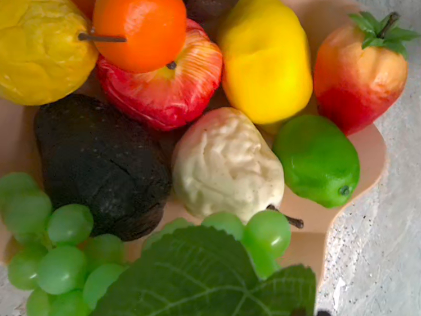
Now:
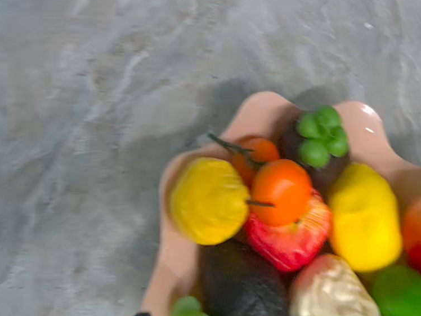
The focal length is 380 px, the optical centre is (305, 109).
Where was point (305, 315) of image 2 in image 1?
[190, 183]
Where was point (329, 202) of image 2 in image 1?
[219, 41]
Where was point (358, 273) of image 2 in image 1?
[259, 126]
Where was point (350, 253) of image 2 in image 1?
[249, 103]
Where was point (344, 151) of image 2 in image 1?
out of view
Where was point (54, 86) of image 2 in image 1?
out of view
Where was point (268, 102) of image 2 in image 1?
out of view
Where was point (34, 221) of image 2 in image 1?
out of view
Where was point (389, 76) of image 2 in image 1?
out of view
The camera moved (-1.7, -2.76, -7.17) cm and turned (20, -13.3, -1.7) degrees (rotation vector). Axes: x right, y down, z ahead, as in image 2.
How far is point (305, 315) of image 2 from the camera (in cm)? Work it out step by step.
In image 1: (190, 183)
Lens distortion: small, but non-square pixels can throw off triangulation
Estimated depth ≈ 26.4 cm
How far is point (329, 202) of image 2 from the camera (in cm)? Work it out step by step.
In image 1: (219, 41)
Lens distortion: small, but non-square pixels can throw off triangulation
Estimated depth ≈ 31.8 cm
